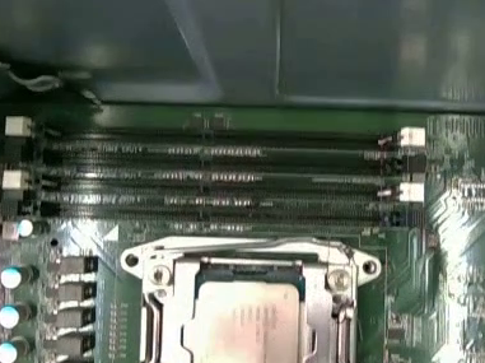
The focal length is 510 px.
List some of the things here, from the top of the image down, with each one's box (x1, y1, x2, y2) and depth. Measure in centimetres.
- cylindrical capacitor: [17, 218, 50, 238]; 19.3 cm
- cylindrical capacitor: [0, 266, 38, 289]; 19.2 cm

